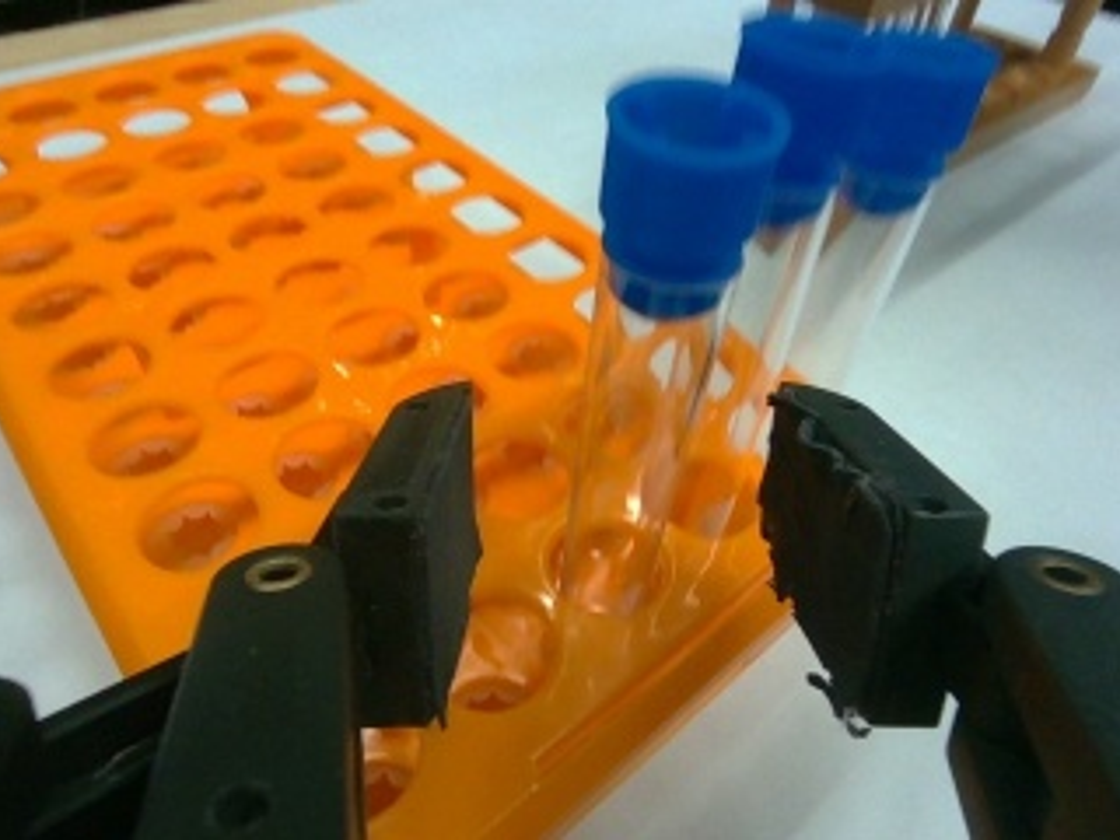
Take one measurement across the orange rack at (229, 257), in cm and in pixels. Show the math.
Real span ≈ 12.4 cm
Opposite edges: (77, 576), (578, 224)
Span in pixels = √((578 - 77)² + (576 - 224)²) = 612 px
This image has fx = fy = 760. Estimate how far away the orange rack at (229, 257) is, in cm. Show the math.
Distance from the camera = focal length · real span / span in pixels = 760 · 12.4 / 612 = 15.4 cm
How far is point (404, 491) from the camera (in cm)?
7.4
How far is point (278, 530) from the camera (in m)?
0.119
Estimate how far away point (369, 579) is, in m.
0.072
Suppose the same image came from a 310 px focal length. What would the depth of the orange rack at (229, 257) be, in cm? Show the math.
Distance from the camera = focal length · real span / span in pixels = 310 · 12.4 / 612 = 6.3 cm
